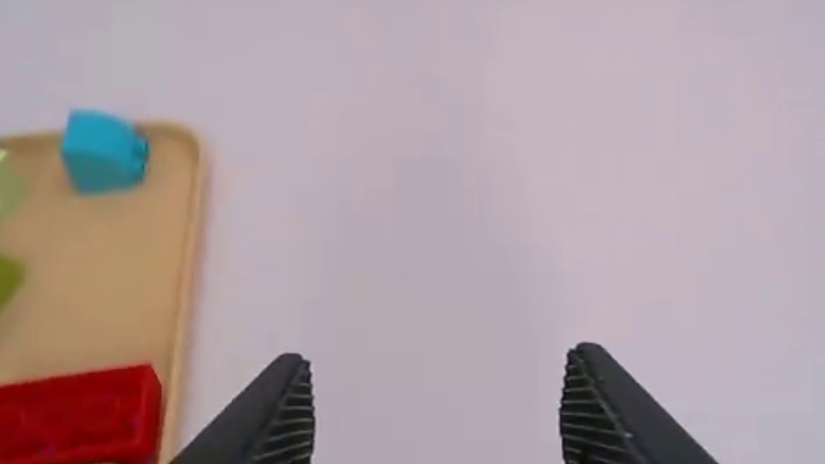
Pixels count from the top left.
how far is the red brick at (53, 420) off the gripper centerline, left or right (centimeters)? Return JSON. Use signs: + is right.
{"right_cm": -13.4}
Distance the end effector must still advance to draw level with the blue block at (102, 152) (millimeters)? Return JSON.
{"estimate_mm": 232}
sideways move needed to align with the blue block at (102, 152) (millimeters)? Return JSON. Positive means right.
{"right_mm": -167}
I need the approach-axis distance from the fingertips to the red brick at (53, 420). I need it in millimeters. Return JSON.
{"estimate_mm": 99}
